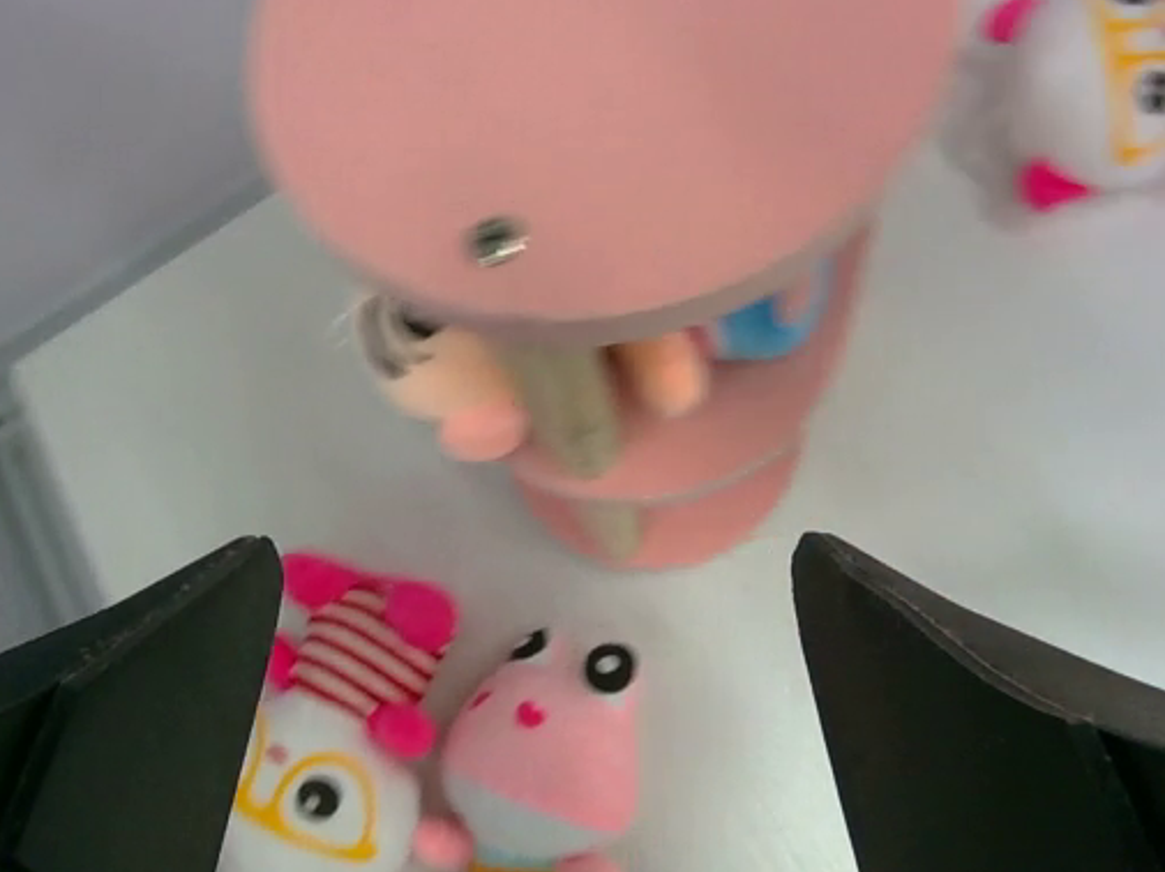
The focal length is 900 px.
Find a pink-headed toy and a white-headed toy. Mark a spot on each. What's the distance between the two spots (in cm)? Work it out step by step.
Pink-headed toy: at (543, 741), depth ≈ 43.4 cm
White-headed toy: at (1126, 84), depth ≈ 48.3 cm
Offset in the image plane ≈ 46.5 cm
Depth offset = 48.3 - 43.4 = 4.9 cm
Total distance = sqrt(offset in the image plane^2 + depth offset^2) = sqrt(46.5^2 + 4.9^2) = 46.8 cm
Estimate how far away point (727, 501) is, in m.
0.510
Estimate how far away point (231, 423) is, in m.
0.612
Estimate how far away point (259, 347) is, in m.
0.627
